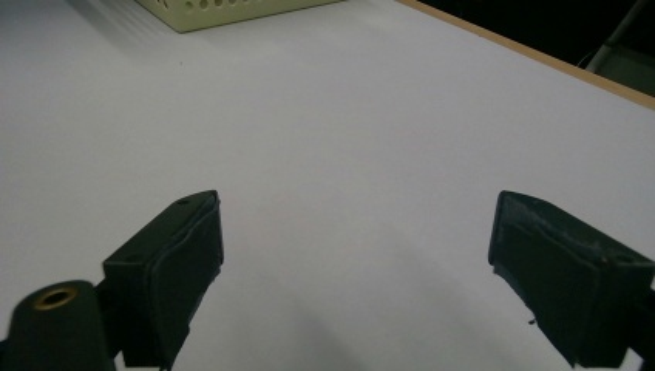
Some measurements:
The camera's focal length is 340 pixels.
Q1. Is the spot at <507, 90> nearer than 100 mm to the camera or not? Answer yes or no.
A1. no

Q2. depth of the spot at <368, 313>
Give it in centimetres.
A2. Close to 14.7 cm.

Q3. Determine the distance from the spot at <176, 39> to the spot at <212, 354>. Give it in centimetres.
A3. That's roughly 27.7 cm.

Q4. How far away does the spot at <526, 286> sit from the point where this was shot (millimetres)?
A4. Estimated at 82 mm.

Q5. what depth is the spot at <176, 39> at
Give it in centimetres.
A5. Estimated at 30.1 cm.

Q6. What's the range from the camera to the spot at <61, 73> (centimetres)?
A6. 24.2 cm, roughly.

